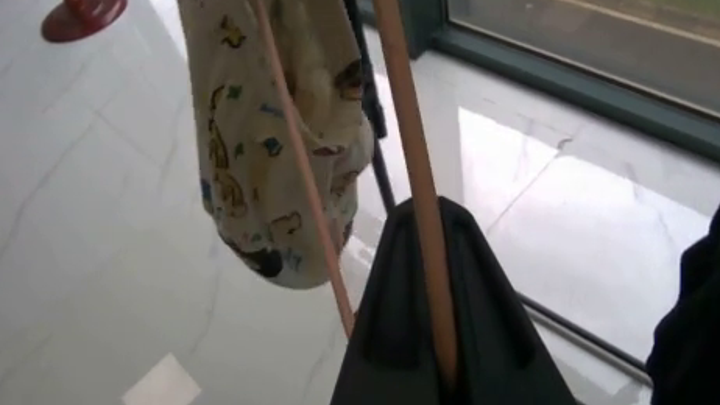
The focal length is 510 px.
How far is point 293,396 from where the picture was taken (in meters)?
1.07

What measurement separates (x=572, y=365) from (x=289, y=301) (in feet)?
2.17

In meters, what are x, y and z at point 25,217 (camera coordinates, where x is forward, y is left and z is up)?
(1.503, 0.974, -0.045)

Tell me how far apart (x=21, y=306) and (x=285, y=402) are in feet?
2.52

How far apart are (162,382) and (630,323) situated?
1068 mm

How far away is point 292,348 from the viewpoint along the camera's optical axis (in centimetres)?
114.0

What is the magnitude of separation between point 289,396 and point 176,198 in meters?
0.69

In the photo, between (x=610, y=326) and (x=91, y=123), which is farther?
(x=91, y=123)

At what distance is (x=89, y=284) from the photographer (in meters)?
1.32

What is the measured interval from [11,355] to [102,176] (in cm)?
56.8

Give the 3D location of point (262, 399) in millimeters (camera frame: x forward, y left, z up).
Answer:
(1078, 209, -428)

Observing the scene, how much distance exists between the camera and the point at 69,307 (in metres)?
1.29

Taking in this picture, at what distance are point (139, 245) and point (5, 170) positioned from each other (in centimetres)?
63.4

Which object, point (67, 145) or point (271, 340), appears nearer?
point (271, 340)

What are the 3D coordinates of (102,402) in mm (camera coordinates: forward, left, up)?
(1121, 574, -448)

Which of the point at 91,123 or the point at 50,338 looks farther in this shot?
the point at 91,123

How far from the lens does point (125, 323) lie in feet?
4.06

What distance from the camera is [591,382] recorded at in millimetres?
1034

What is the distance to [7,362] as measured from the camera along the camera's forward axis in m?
1.22

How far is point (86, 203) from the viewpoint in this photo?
1506 millimetres

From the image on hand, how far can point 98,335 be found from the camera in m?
1.23
